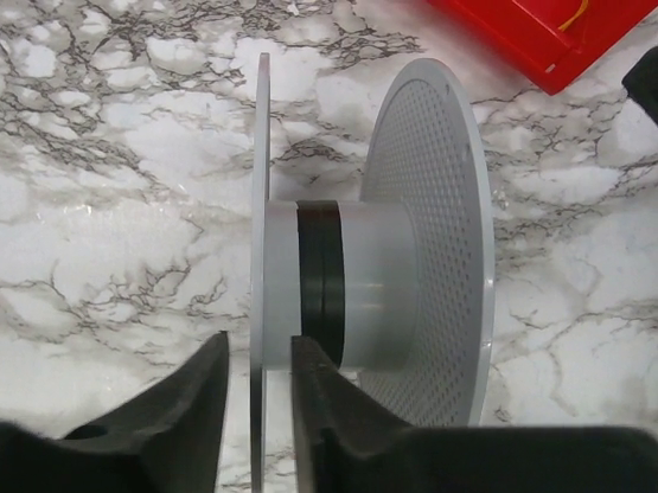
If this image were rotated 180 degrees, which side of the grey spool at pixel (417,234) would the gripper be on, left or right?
right
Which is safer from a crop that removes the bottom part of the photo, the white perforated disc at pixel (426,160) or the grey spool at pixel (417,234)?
the white perforated disc
